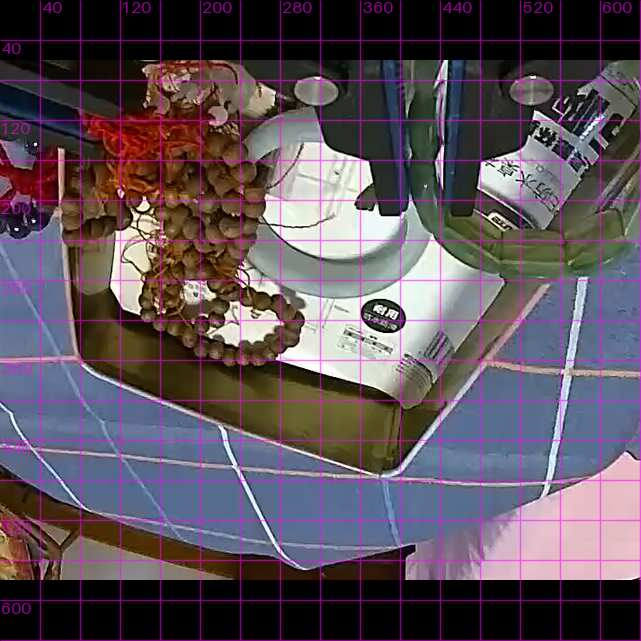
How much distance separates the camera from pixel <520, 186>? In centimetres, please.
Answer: 16.3cm.
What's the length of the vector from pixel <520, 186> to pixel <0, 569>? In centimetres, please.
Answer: 154.1cm.
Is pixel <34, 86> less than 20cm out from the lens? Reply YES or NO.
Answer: YES.
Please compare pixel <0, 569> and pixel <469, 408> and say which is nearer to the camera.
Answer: Pixel <469, 408>.
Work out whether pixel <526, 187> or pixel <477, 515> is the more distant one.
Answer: Pixel <477, 515>.
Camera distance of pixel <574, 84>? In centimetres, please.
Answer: 7.0cm.
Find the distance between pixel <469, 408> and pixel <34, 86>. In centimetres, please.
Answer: 21.1cm.
